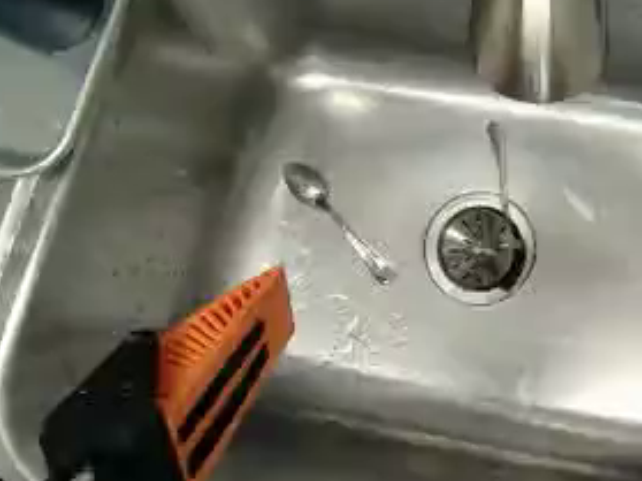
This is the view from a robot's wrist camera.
range offset pixel (385, 443) behind pixel (268, 275) (cm) ... 31
range offset pixel (293, 116) behind pixel (553, 238) (cm) ... 9
range delta pixel (341, 281) minus pixel (606, 268) (cm) ... 10
pixel (463, 102) camera range (cm) ... 56
pixel (268, 275) ↔ pixel (341, 281) distance (cm) ... 41
